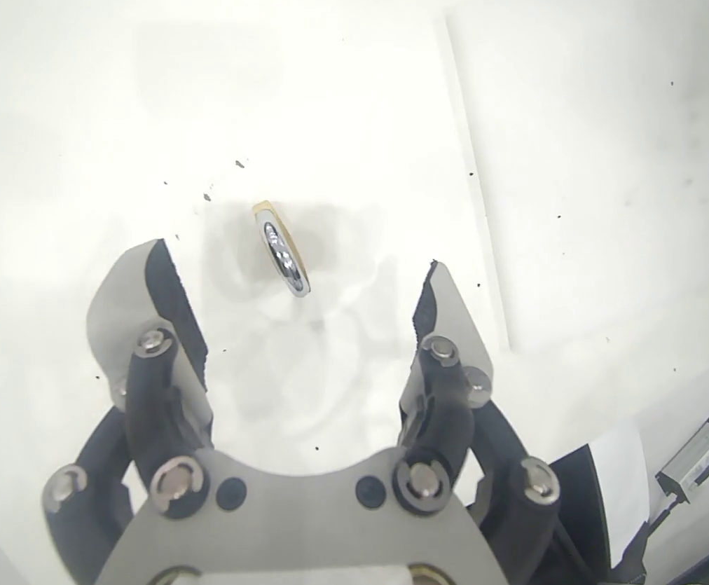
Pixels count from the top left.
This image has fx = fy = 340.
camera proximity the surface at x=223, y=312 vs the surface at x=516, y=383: The surface at x=223, y=312
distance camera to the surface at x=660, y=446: 117.0 cm
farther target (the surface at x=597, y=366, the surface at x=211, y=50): The surface at x=597, y=366
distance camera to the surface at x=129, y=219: 15.2 cm
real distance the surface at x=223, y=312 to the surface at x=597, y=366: 24.0 cm
